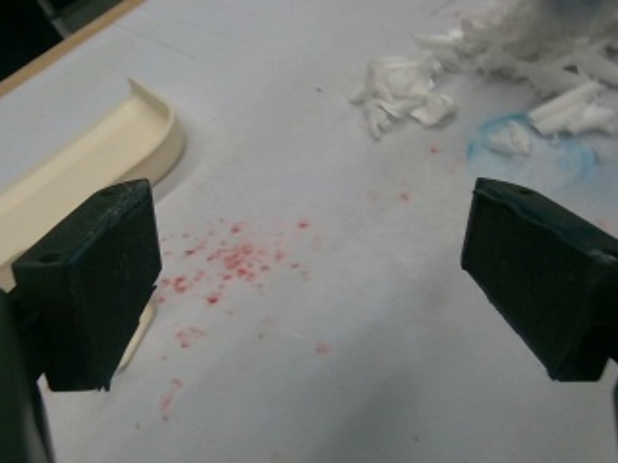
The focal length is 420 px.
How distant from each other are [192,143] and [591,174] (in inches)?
7.77

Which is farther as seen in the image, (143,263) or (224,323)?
(224,323)

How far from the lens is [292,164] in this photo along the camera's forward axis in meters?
0.212

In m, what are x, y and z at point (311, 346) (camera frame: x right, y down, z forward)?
(0.001, 0.042, 0.154)

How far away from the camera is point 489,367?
136 mm

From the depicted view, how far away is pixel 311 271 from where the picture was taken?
0.567 feet

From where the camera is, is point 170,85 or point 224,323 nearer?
point 224,323

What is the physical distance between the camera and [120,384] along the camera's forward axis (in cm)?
16.2

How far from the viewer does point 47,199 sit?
9.70 inches

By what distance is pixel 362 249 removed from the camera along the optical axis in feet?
0.567

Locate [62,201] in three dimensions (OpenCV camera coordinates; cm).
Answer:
(-14.5, -1.8, 24.0)

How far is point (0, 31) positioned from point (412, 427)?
1.724 m

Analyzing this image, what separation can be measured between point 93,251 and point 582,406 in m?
0.136

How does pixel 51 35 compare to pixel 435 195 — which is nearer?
pixel 435 195

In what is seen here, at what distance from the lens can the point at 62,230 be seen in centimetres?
7.8

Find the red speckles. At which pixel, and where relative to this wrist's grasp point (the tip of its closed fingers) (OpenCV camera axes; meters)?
(228, 265), offset (-0.035, 0.020, 0.077)

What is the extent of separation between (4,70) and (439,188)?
170.1cm

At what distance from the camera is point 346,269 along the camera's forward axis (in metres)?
0.169
